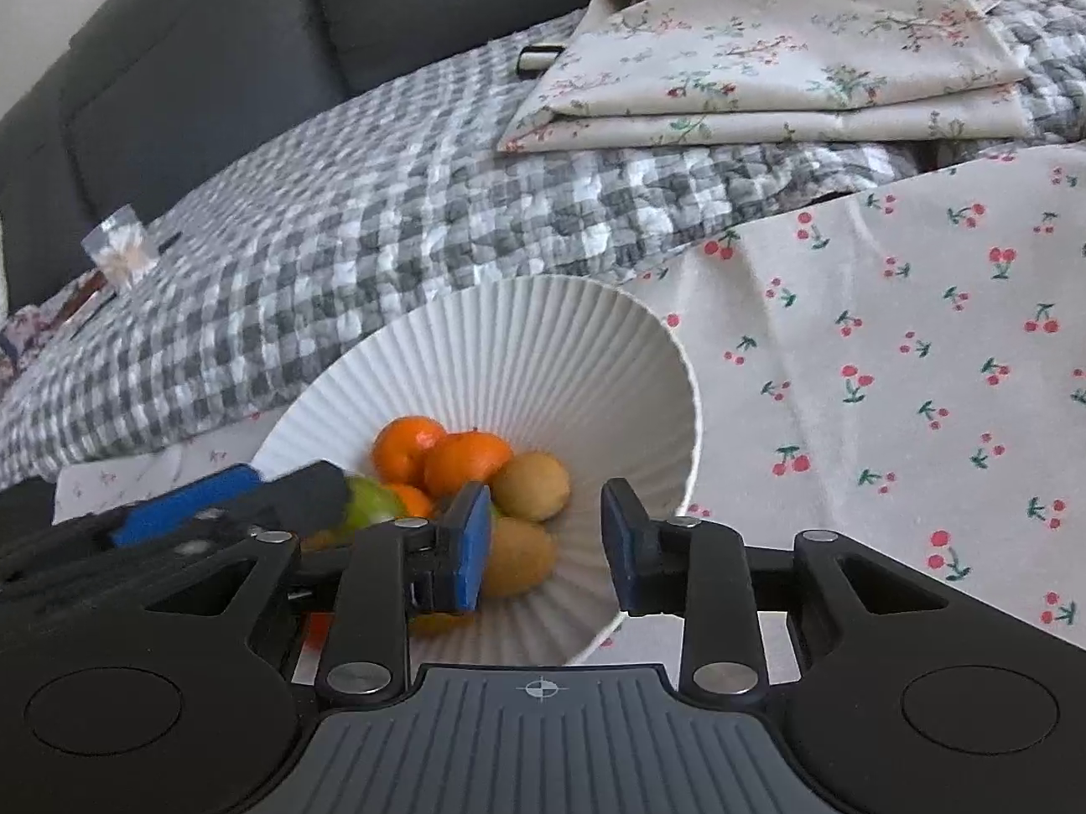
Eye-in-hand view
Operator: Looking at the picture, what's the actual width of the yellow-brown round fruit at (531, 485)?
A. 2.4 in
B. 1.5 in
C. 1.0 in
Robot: C.
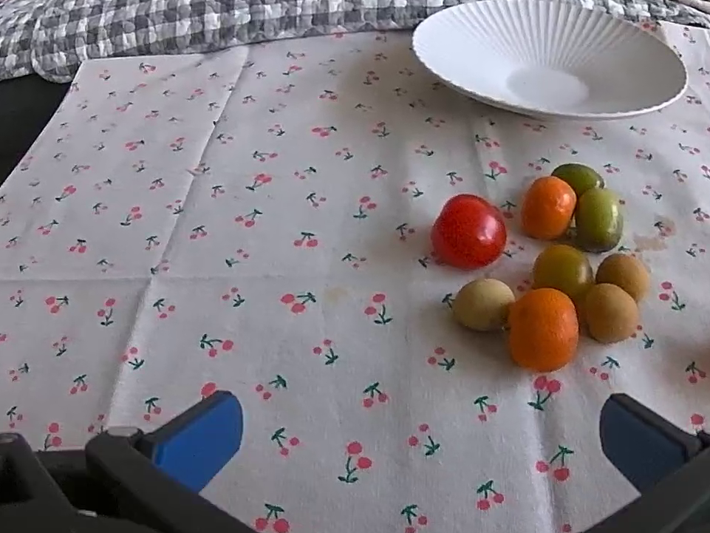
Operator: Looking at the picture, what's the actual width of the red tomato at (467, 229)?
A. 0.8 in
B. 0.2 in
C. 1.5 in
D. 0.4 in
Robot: C.
